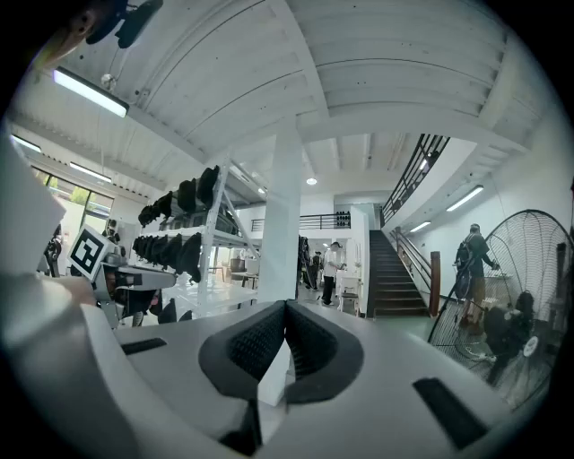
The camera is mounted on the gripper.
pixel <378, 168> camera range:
6085 mm
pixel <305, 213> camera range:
7079 mm
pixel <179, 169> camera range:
2067 mm
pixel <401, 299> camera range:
2231 mm
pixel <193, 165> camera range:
1969 mm
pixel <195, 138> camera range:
1483 mm
